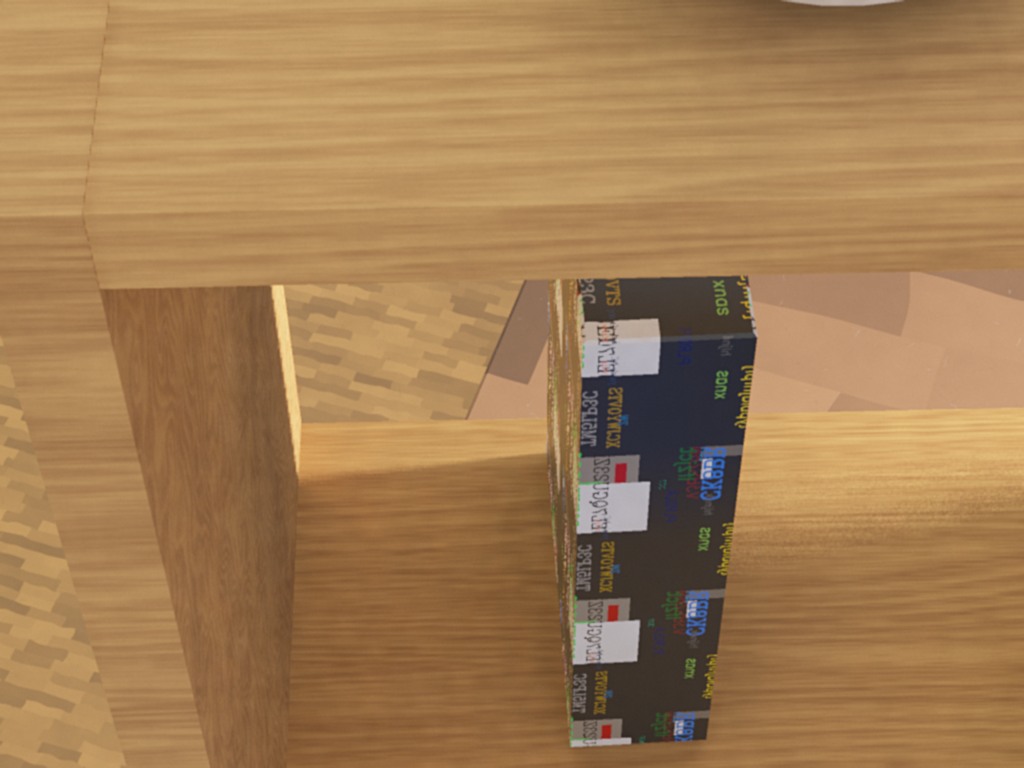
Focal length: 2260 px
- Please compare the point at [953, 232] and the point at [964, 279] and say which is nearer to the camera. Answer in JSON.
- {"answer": "point at [953, 232]"}
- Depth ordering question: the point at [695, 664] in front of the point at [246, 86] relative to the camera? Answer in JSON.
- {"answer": false}
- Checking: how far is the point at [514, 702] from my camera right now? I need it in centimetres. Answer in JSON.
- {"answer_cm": 64.1}
